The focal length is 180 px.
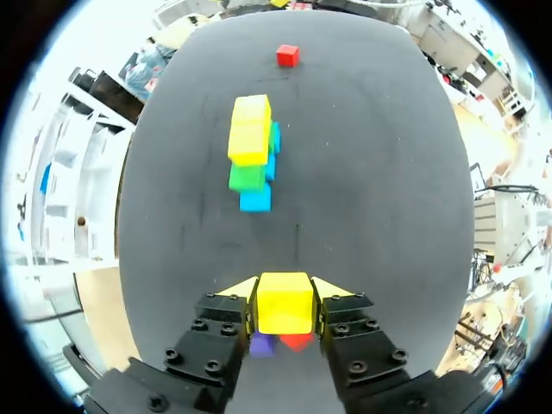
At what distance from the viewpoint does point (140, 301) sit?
0.229m

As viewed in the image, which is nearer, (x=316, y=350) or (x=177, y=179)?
(x=316, y=350)

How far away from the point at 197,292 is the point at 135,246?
151 millimetres

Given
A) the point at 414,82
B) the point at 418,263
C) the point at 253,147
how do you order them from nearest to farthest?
the point at 253,147 < the point at 418,263 < the point at 414,82

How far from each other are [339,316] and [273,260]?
161 mm

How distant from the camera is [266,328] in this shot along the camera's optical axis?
8.7cm

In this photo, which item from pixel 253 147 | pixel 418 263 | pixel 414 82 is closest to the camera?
pixel 253 147

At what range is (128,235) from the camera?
0.800ft

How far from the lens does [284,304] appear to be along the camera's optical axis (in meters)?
0.087

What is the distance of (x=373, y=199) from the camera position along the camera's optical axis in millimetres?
214

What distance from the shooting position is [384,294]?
0.200 meters

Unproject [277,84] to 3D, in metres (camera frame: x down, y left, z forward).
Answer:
(-0.208, 0.011, 0.246)

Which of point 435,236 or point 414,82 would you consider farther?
point 414,82

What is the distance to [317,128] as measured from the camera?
231 mm

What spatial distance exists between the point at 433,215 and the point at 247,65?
408 mm

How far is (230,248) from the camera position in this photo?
225 mm

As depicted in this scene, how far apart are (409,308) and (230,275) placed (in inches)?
10.35

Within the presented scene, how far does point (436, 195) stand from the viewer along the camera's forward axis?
0.204m

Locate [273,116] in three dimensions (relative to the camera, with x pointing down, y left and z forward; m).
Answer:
(-0.136, 0.015, 0.239)

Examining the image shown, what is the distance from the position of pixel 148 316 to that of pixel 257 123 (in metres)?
0.368

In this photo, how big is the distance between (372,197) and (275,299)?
18.5 centimetres

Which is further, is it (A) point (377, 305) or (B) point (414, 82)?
(B) point (414, 82)

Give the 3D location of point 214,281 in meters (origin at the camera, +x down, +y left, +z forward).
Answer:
(0.097, 0.096, 0.222)
